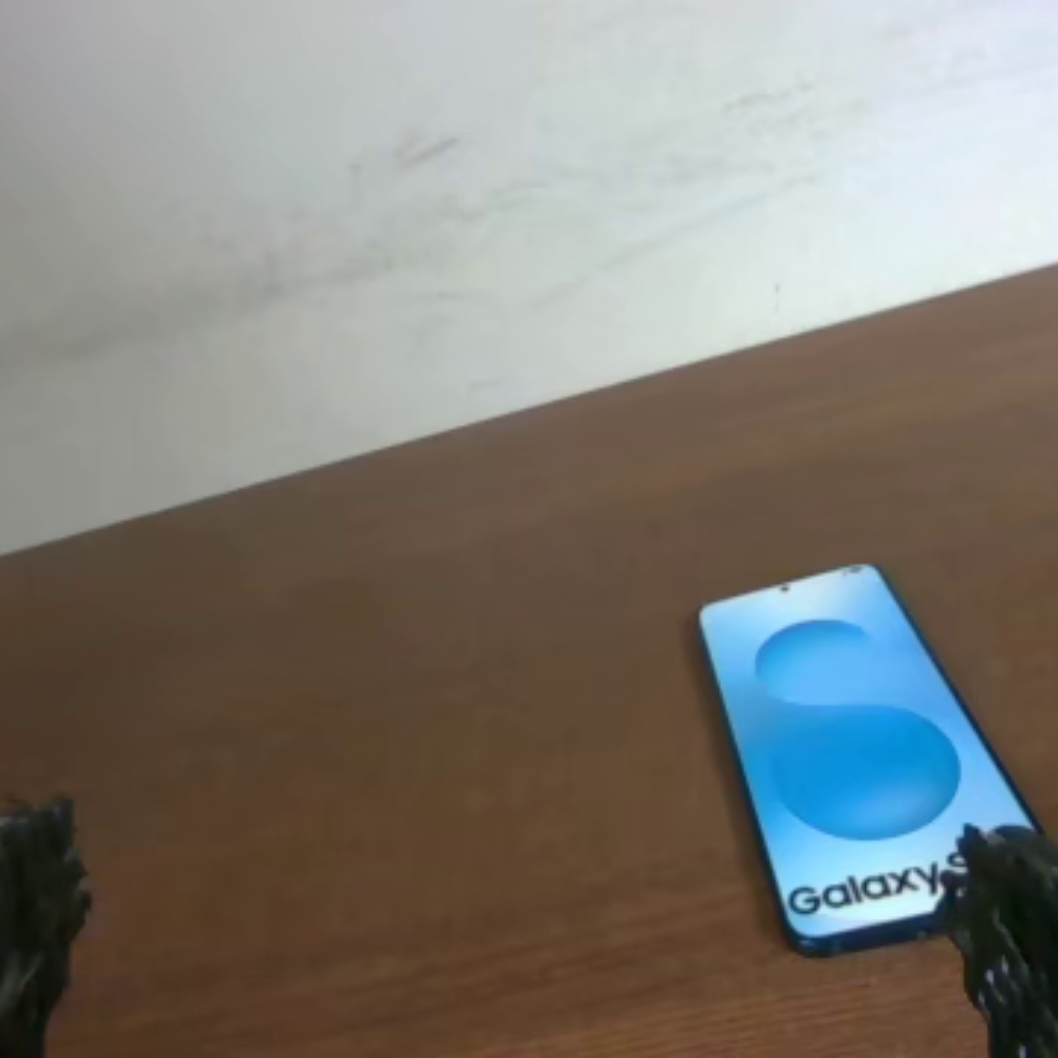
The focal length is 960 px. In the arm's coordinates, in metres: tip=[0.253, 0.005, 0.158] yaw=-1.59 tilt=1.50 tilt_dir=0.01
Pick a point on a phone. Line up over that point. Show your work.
Phone: pixel (874, 774)
Going straight down, the gripper lands: below the picture
Offset right in the picture ≈ 0.060 m
Offset up in the picture ≈ 0.152 m
Picture right, in the arm's axes = (cos(yaw), sin(yaw)) = (cos(-1.59), sin(-1.59)) = (-0.019, -1.000)
Picture up, in the arm's axes = (-sin(yaw), cos(yaw)) = (1.000, -0.019)
Move = offset right × picture right + offset up × picture up = 0.060 × (-0.019, -1.000) + 0.152 × (1.000, -0.019) = (0.151, -0.063) m
New position = tip + move = (0.253, 0.005) + (0.151, -0.063) = (0.404, -0.058) m
Distance to move = √(0.151² + (-0.063)²) = 0.164 m
Lined up before moving (within 0.02 m)? 0.164 ≥ 0.02, so no
